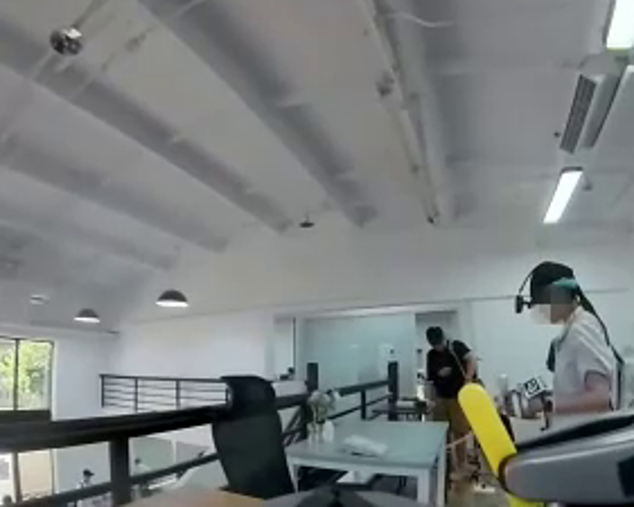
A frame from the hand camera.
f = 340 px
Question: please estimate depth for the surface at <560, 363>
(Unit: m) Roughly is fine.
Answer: 1.0 metres.

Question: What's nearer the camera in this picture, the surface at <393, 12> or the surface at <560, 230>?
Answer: The surface at <393, 12>.

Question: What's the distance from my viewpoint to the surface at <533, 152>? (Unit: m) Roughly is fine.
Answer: 3.5 metres.

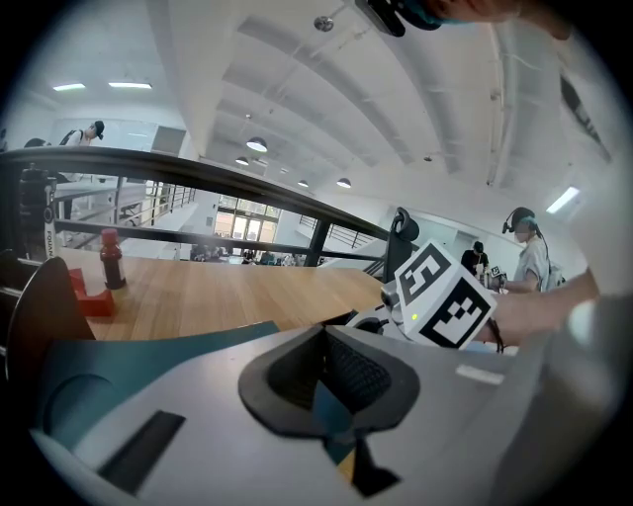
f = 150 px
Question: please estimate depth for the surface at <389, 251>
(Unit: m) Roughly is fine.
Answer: 0.7 metres.

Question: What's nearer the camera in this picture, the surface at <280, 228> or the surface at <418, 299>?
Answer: The surface at <418, 299>.

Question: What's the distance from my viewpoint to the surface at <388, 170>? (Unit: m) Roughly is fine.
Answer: 4.7 metres.

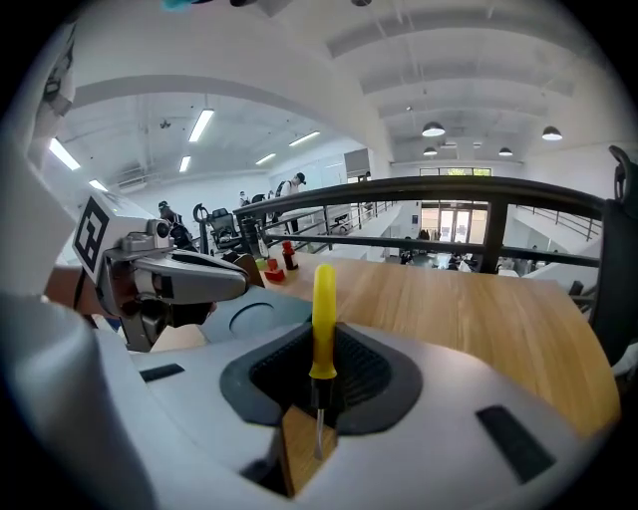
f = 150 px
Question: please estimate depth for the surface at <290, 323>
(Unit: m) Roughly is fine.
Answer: 0.2 metres.

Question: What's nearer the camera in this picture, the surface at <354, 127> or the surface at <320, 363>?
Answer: The surface at <320, 363>.

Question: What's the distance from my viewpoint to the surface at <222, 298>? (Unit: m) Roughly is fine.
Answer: 0.1 metres.

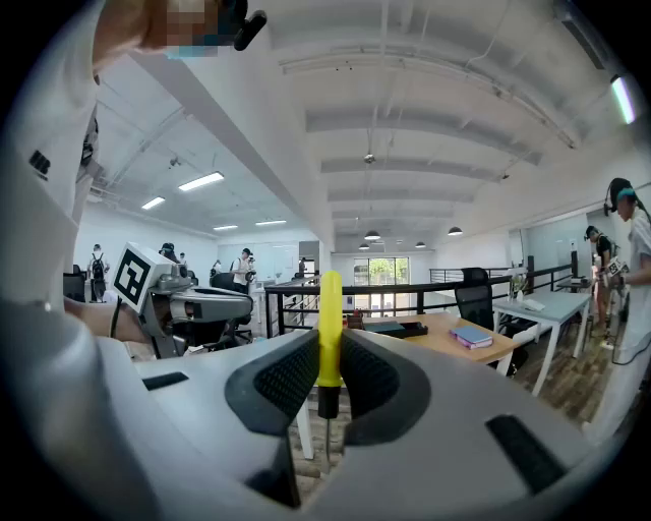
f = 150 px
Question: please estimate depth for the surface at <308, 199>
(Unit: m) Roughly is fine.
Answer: 2.9 metres.

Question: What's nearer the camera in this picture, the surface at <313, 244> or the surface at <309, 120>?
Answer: The surface at <309, 120>.

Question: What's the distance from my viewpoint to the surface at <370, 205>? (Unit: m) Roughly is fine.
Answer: 5.5 metres.

